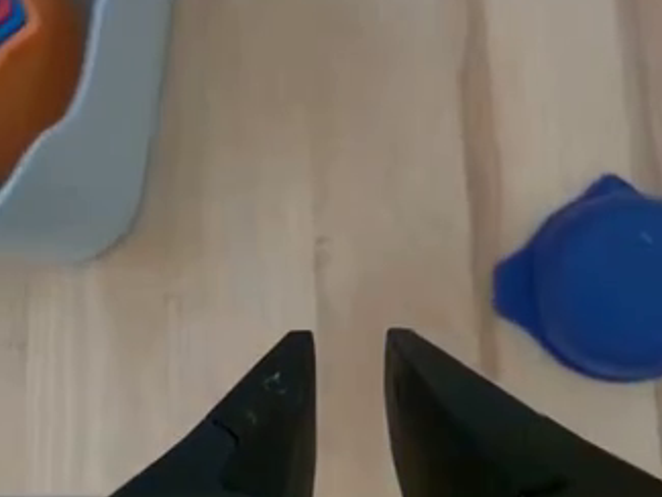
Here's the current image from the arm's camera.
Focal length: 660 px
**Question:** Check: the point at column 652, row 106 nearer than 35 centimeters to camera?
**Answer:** yep

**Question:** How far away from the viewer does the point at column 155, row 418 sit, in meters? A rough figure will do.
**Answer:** 0.20 meters

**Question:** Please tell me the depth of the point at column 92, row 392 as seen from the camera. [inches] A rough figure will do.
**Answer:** 8 inches

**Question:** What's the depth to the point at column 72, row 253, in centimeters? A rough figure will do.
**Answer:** 19 centimeters

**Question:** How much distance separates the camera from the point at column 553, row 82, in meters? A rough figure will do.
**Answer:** 0.20 meters

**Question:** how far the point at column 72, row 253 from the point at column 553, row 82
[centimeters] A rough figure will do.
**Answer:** 15 centimeters

